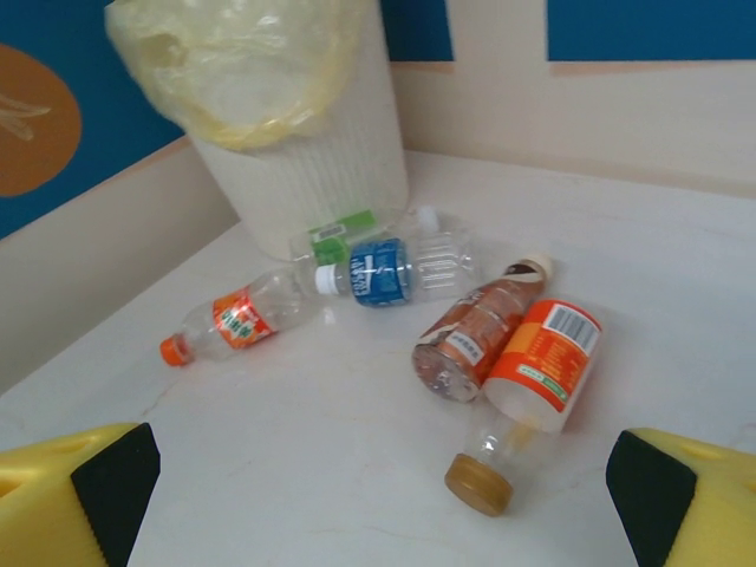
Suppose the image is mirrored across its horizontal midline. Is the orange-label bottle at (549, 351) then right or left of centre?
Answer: Right
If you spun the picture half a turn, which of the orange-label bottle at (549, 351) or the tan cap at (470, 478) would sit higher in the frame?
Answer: The tan cap
